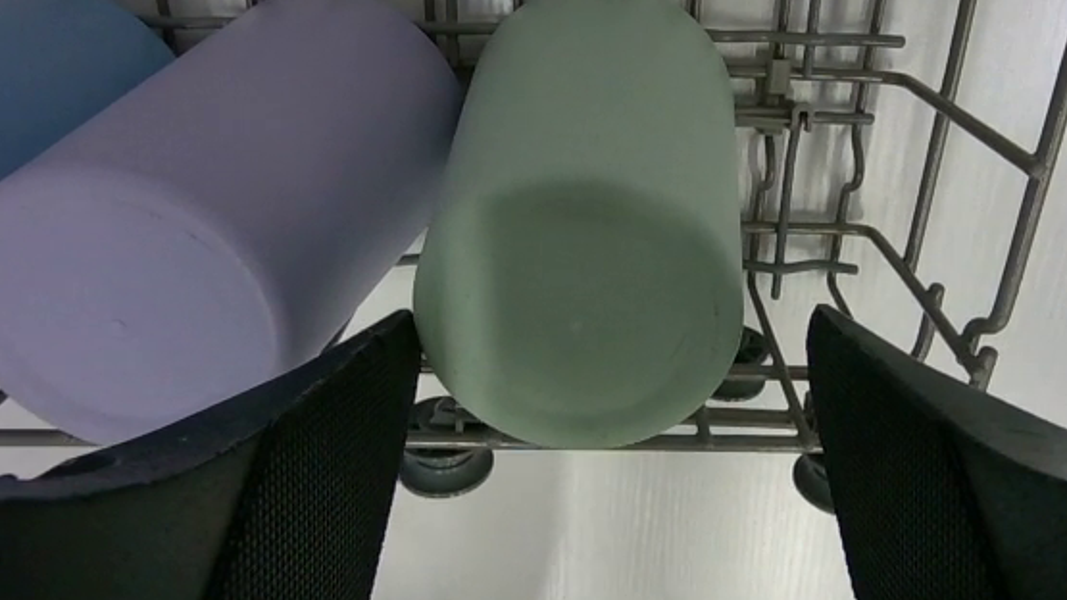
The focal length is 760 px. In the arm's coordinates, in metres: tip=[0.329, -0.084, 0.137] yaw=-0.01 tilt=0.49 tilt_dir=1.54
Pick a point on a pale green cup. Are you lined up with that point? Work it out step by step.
Pale green cup: at (579, 308)
Going straight down, the gripper lands at: (606, 324)
Error right in the image: about -0.004 m
Error up in the image: about 0.011 m
Image right, in the arm's axes = (cos(yaw), sin(yaw)) = (cos(-0.01), sin(-0.01)) = (1.000, -0.010)
Image up, in the arm's axes = (-sin(yaw), cos(yaw)) = (0.010, 1.000)
Move = error right * image right + error up * image up = -0.004 * (1.000, -0.010) + 0.011 * (0.010, 1.000) = (-0.004, 0.011) m
Target = tip + move = (0.329, -0.084) + (-0.004, 0.011) = (0.325, -0.073) m
Distance to move = sqrt((-0.004)^2 + 0.011^2) = 0.012 m
Lined up (within 0.02 m)? 0.012 < 0.02, so yes
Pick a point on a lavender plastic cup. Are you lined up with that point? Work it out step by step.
Lavender plastic cup: at (187, 247)
Going straight down, the gripper lands at: (606, 324)
Error right in the image: about -0.071 m
Error up in the image: about 0.023 m
Image right, in the arm's axes = (cos(yaw), sin(yaw)) = (cos(-0.01), sin(-0.01)) = (1.000, -0.010)
Image up, in the arm's axes = (-sin(yaw), cos(yaw)) = (0.010, 1.000)
Move = error right * image right + error up * image up = -0.071 * (1.000, -0.010) + 0.023 * (0.010, 1.000) = (-0.071, 0.024) m
Target = tip + move = (0.329, -0.084) + (-0.071, 0.024) = (0.258, -0.060) m
Distance to move = sqrt((-0.071)^2 + 0.024^2) = 0.075 m
Lined up (within 0.02 m)? 0.075 >= 0.02, so no
